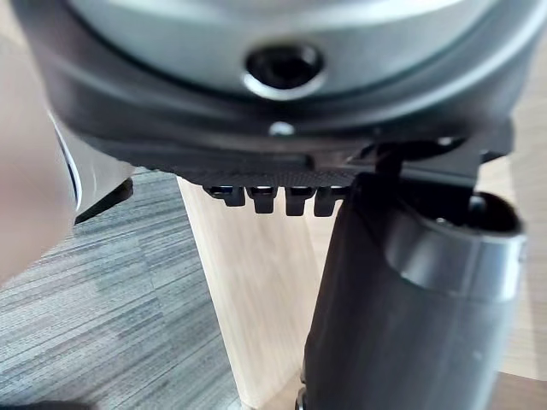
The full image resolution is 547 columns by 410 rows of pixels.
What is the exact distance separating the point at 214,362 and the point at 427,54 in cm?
74.6

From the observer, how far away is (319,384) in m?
0.059

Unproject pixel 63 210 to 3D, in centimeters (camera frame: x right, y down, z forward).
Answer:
(-10.6, -0.5, 12.2)

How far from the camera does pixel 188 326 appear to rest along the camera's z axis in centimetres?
60.8

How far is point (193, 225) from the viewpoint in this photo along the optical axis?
621mm

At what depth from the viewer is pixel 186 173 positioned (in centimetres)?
8.3

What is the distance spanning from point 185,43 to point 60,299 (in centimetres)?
58.8

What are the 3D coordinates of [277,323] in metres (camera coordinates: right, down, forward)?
(-0.020, 0.289, 0.712)

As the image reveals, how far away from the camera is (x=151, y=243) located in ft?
1.855

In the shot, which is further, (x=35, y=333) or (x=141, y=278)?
(x=141, y=278)

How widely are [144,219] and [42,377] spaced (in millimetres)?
319

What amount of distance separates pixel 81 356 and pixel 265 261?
41.7 cm

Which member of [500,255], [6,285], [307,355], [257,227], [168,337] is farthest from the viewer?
[257,227]

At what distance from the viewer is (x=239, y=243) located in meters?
0.648

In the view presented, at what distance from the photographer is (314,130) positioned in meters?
0.050

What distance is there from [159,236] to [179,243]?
4.8cm

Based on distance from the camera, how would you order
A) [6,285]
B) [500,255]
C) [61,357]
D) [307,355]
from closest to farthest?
[500,255] → [307,355] → [6,285] → [61,357]

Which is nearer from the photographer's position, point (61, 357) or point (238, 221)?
point (61, 357)

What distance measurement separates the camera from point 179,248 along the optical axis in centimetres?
60.6

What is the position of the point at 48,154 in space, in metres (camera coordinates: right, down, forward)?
(-0.101, -0.028, 0.107)

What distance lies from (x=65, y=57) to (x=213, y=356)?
72.2 cm

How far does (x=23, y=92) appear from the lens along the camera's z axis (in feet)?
0.322

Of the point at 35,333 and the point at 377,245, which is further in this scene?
the point at 35,333
